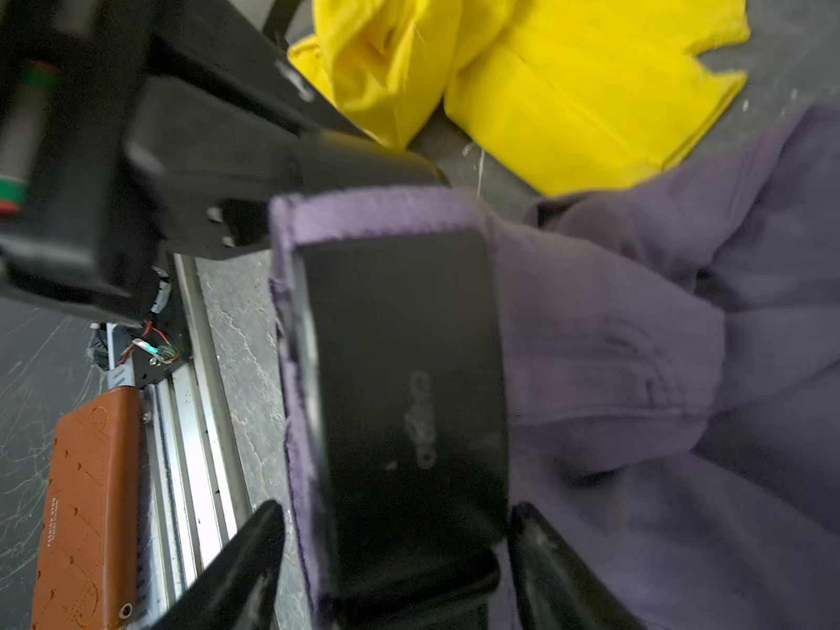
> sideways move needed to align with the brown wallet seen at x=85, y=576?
Left: 10.4 inches
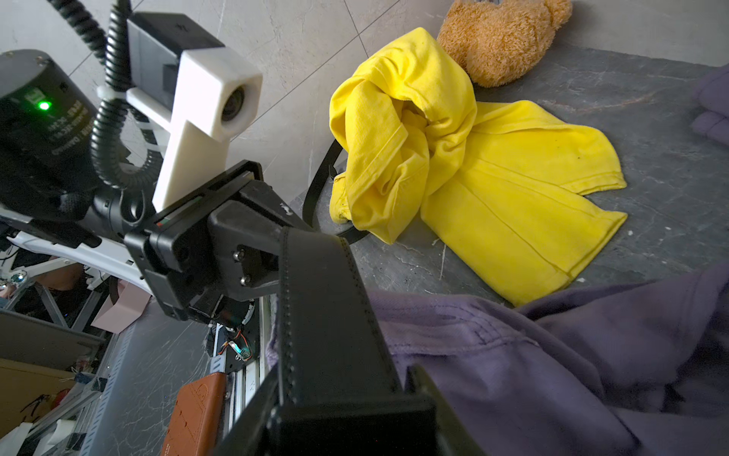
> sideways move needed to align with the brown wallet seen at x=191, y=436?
Left: 9.2 inches
